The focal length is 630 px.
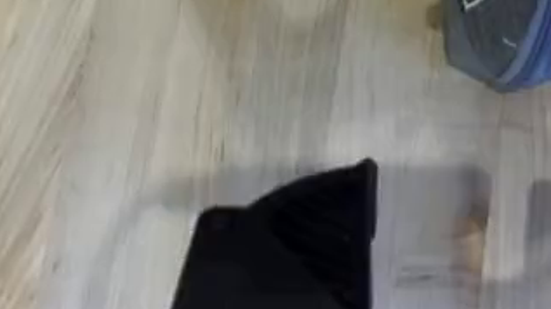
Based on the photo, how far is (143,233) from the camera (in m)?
0.350

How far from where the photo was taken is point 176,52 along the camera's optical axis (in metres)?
0.360

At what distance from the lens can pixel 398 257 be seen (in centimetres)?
33.0

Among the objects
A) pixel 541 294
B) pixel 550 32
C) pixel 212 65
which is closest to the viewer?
pixel 550 32

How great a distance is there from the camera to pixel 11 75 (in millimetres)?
370

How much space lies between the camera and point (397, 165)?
33.6cm

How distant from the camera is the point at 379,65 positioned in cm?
34.4

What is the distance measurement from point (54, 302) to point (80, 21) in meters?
0.151

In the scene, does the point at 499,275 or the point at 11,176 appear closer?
the point at 499,275

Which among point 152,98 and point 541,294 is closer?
point 541,294

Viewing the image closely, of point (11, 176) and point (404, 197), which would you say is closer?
point (404, 197)

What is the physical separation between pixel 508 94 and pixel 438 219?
7.9cm

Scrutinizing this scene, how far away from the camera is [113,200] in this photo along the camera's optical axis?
35.5 cm

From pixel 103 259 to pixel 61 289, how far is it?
26mm

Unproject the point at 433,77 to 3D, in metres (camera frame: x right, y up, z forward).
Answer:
(0.087, 0.043, 0.339)

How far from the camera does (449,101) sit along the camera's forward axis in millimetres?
336

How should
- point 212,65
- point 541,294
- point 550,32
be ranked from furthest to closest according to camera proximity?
point 212,65 > point 541,294 > point 550,32

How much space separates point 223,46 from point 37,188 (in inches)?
4.87

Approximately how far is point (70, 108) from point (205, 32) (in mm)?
83

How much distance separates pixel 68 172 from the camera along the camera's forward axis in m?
0.360

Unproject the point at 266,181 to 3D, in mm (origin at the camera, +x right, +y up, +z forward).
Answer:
(-4, -14, 345)

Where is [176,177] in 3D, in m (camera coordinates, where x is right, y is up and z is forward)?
(-0.051, -0.012, 0.351)

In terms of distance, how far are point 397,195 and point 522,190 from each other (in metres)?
0.068
